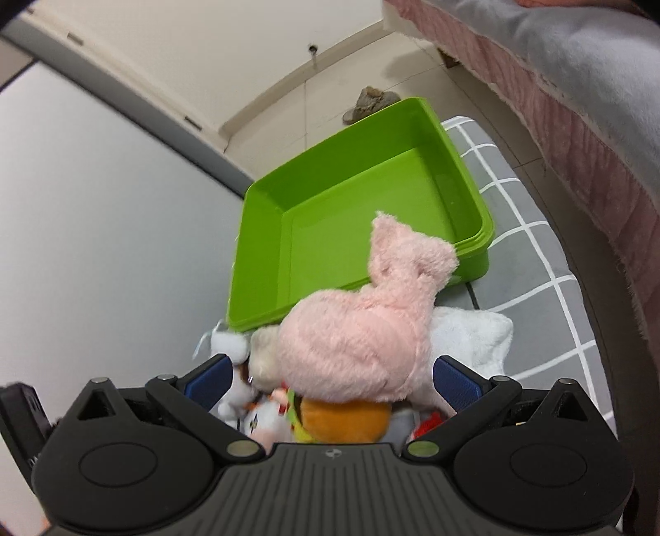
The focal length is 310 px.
(1) Does the gap between the lens and pixel [112, 361] exceed 100 mm?
Solution: yes
(2) Range to the pink plush at pixel [354, 346] in millimetres? Answer in a sentence.
Solution: I'd say 151 mm.
(3) Is it the case that the empty green bin at pixel [470, 198] lies farther from the camera than pixel [196, 121]?
Solution: no
(4) how far away is pixel [442, 365] from the camera in this shot
Use millimetres. Answer in a sentence.
Solution: It's about 116 mm away.
(5) Give me the depth of pixel [251, 333]. Use millimetres. Tell me briefly.
Solution: Close to 285 mm.
(6) What depth would a depth sensor at the camera report for pixel [570, 322] in millimetres? Tell me briefly.
Solution: Around 180 mm.
(7) Give the depth of pixel [453, 161] relative to the camera. Use millimetres. Tell me briefly.
Solution: About 226 mm from the camera.
